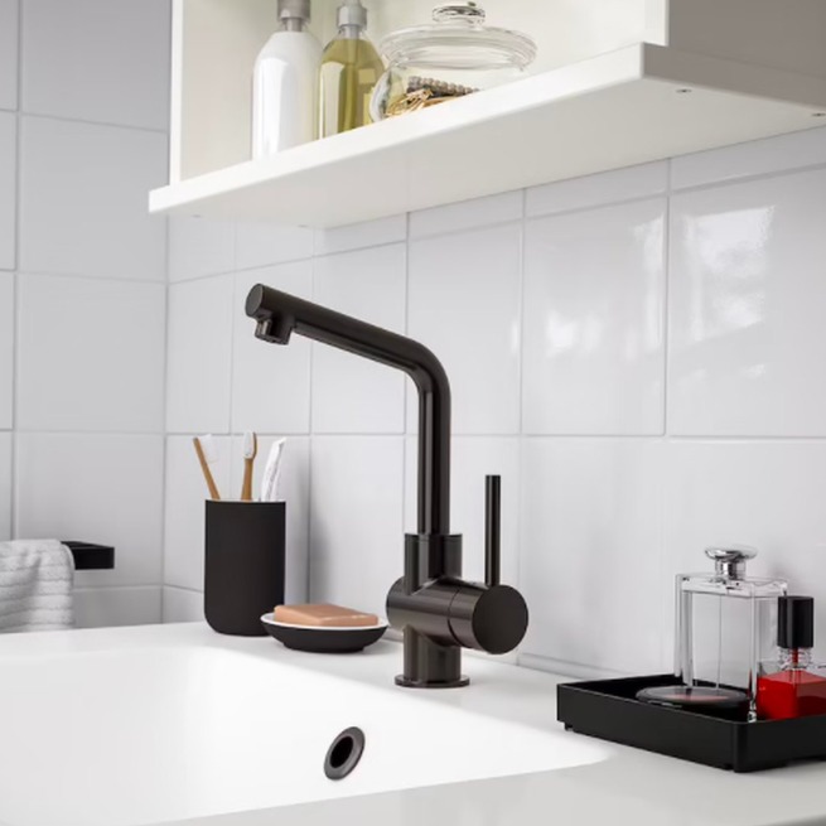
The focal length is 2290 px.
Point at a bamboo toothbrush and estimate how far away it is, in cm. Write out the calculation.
Position in the image: (249, 463)
Edges: (246, 500), (251, 433)
Apparent size = sqrt((251 - 246)^2 + (500 - 433)^2) = 67 px
True size ≈ 5.6 cm
Depth = focal length * true size / apparent size = 2290 * 5.6 / 67 = 191.4 cm
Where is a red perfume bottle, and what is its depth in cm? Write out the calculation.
Position in the image: (793, 667)
Edges: (790, 718), (798, 595)
Apparent size = sqrt((798 - 790)^2 + (718 - 595)^2) = 123 px
True size ≈ 7.2 cm
Depth = focal length * true size / apparent size = 2290 * 7.2 / 123 = 134.0 cm
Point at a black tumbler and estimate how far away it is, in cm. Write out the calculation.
Position in the image: (244, 564)
Edges: (237, 634), (249, 502)
Apparent size = sqrt((249 - 237)^2 + (634 - 502)^2) = 133 px
True size ≈ 10.8 cm
Depth = focal length * true size / apparent size = 2290 * 10.8 / 133 = 186.0 cm
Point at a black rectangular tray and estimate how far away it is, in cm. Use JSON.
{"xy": [710, 732], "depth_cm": 131.3}
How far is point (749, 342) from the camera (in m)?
1.486
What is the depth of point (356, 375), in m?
1.896
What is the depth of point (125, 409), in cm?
221.5
